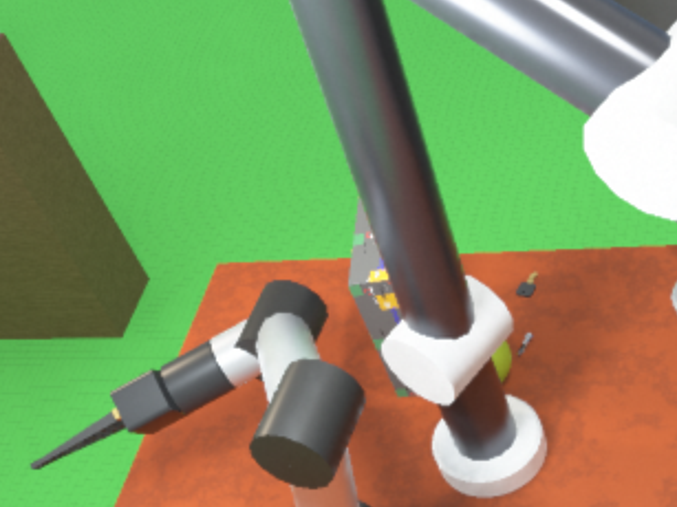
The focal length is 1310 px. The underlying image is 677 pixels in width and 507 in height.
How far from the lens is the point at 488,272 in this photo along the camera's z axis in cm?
167.6

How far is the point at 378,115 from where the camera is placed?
1.091m

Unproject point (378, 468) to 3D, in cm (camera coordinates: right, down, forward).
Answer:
(4.5, 24.7, 150.7)

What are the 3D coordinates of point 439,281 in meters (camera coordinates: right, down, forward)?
(0.094, 0.026, 1.237)

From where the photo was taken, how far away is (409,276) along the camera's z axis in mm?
1230

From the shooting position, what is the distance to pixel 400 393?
156.7 centimetres

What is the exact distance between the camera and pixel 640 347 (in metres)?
1.516

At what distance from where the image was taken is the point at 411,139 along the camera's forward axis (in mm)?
1126

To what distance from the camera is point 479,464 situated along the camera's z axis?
1423 millimetres

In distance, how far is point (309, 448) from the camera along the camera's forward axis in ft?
3.609

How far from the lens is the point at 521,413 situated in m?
1.455
